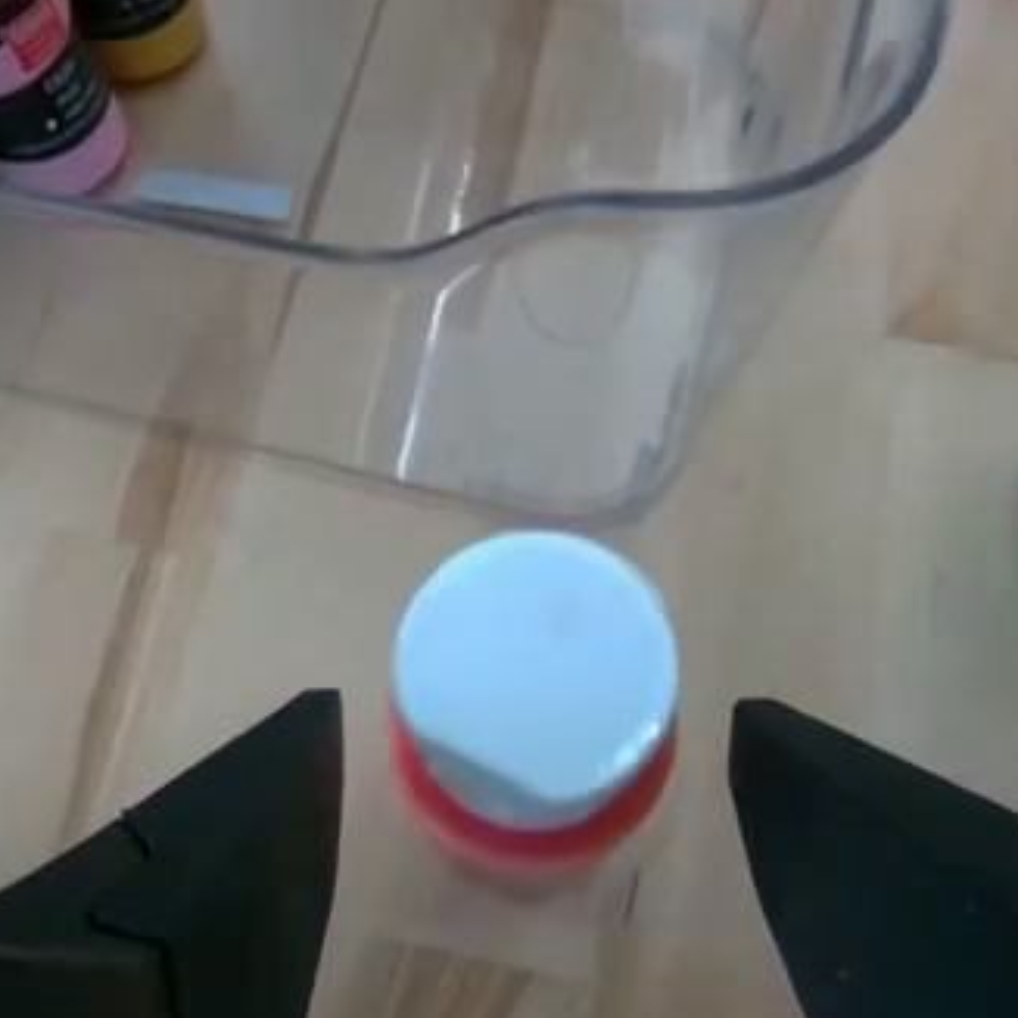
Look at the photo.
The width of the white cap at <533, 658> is 3 cm.
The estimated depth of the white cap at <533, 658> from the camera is 9 cm.
